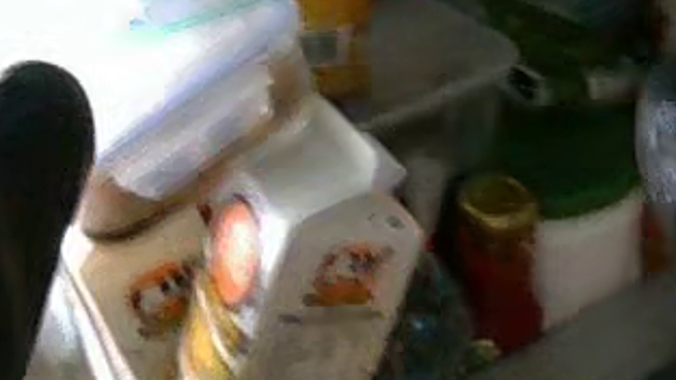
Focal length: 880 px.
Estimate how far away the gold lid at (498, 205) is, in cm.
42.9
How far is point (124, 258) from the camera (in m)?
0.427
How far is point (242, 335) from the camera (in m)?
0.373
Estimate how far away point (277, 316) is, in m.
0.368
